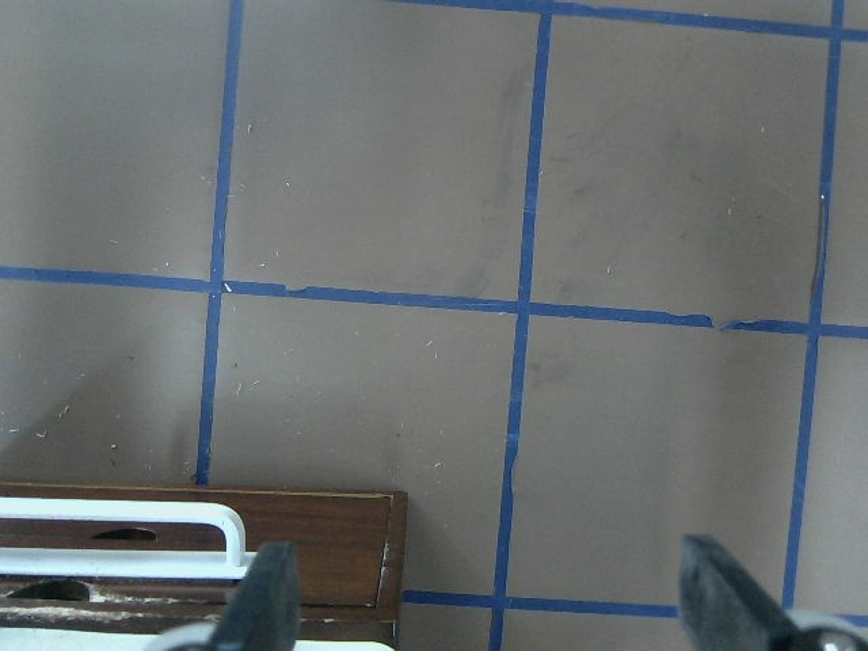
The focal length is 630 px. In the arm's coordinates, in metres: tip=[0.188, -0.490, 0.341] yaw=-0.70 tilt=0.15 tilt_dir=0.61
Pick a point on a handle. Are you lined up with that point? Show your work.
Handle: at (31, 562)
Where the gripper would land: (441, 416)
Offset right in the picture ≈ -0.248 m
Offset up in the picture ≈ -0.066 m
Picture right, in the arm's axes = (cos(yaw), sin(yaw)) = (cos(-0.70), sin(-0.70)) = (0.765, -0.644)
Picture up, in the arm's axes = (-sin(yaw), cos(yaw)) = (0.644, 0.765)
Move = offset right × picture right + offset up × picture up = -0.248 × (0.765, -0.644) + (-0.066) × (0.644, 0.765) = (-0.232, 0.109) m
Goal = tip + move = (0.188, -0.490) + (-0.232, 0.109) = (-0.044, -0.381) m
Distance to move = √((-0.232)² + 0.109²) = 0.256 m
Lined up (within 0.02 m)? 0.256 ≥ 0.02, so no
